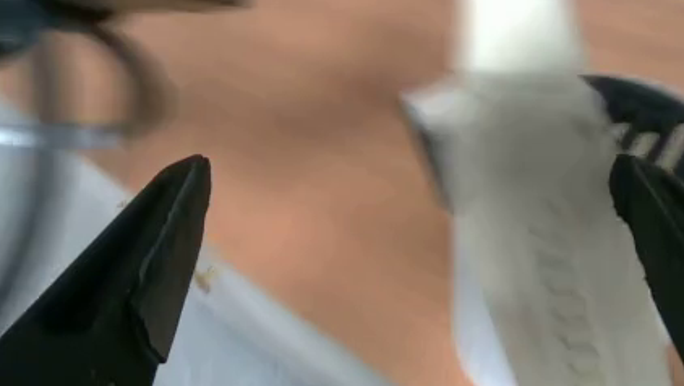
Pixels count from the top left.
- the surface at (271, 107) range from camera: 70.9 centimeters
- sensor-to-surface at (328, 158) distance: 62.1 centimeters
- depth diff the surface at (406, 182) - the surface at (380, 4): -23.7 centimeters
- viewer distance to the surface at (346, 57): 74.1 centimeters
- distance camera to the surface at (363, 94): 68.0 centimeters
